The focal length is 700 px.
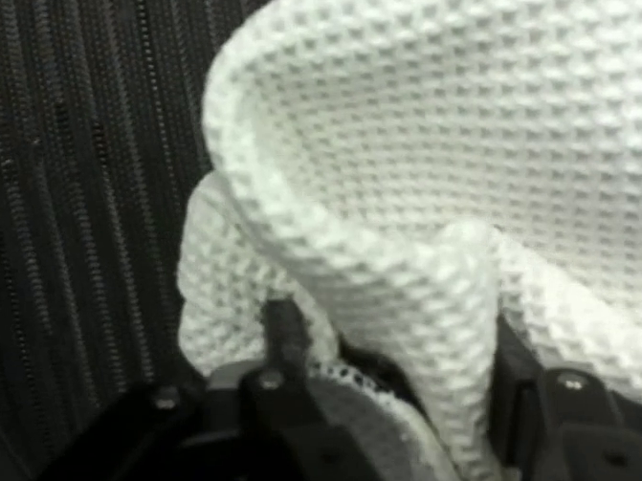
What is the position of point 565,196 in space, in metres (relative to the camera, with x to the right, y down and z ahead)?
(0.048, -0.009, 0.146)

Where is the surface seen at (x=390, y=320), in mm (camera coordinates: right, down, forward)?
(13, 16, 139)

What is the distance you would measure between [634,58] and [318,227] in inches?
2.51

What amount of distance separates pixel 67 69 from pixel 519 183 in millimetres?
139

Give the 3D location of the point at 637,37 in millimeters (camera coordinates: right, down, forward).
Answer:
(56, -36, 133)

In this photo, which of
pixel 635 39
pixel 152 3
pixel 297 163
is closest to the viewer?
pixel 635 39

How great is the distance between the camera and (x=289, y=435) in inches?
3.98

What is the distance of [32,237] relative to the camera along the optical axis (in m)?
0.216

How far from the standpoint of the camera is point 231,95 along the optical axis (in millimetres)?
142

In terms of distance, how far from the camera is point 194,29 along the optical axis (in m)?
0.204

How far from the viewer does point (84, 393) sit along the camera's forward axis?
22.3cm

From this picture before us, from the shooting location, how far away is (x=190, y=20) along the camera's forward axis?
204mm

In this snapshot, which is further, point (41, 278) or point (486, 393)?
point (41, 278)

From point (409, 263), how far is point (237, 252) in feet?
0.133

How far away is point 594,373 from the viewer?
14.7cm

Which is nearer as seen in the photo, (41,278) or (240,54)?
(240,54)

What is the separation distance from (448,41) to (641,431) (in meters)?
0.076

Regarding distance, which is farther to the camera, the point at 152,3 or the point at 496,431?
the point at 152,3

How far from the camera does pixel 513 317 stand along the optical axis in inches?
5.97

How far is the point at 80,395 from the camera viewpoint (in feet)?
0.733

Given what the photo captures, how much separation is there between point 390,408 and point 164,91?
117mm

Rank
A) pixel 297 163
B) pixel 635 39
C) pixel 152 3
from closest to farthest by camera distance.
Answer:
pixel 635 39
pixel 297 163
pixel 152 3
